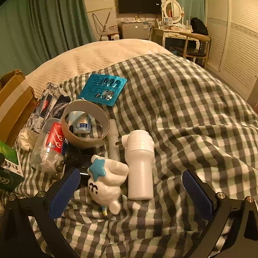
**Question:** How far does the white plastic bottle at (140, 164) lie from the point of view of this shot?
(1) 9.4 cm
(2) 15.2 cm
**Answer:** 2

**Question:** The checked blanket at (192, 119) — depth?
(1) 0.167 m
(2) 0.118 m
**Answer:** 1

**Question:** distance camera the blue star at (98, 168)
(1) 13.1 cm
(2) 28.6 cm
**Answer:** 1

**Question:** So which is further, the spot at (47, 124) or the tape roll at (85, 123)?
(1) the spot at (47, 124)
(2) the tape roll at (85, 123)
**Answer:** 2

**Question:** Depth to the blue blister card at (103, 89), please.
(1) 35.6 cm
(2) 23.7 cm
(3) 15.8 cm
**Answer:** 2

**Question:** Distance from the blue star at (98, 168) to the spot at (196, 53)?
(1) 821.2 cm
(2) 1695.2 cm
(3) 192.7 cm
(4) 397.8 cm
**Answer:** 3

